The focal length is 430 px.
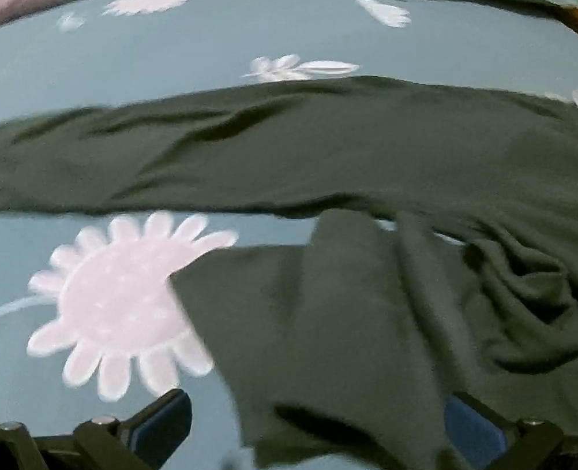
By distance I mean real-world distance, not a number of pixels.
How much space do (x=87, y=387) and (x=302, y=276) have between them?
0.133 metres

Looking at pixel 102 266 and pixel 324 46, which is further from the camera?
pixel 324 46

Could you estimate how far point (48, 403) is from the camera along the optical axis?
0.194 metres

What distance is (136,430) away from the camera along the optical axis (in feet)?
0.311

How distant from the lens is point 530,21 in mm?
704

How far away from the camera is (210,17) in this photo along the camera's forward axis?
562 mm

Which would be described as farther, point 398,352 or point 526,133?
point 526,133

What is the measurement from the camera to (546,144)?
1.153 ft

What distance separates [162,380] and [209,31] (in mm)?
470

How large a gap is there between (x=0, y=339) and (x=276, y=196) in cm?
20.8

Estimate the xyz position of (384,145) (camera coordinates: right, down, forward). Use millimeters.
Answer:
(78, -76, 347)

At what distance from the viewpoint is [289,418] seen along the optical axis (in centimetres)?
19.2

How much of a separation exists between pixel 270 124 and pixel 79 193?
0.168 metres

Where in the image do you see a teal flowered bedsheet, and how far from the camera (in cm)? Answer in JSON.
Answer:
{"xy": [220, 38], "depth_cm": 50.4}

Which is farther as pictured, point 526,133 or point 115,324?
point 526,133

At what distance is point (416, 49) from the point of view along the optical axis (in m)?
0.508

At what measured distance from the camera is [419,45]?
51.9 centimetres

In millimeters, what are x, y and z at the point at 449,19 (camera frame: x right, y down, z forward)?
(258, -373, 623)
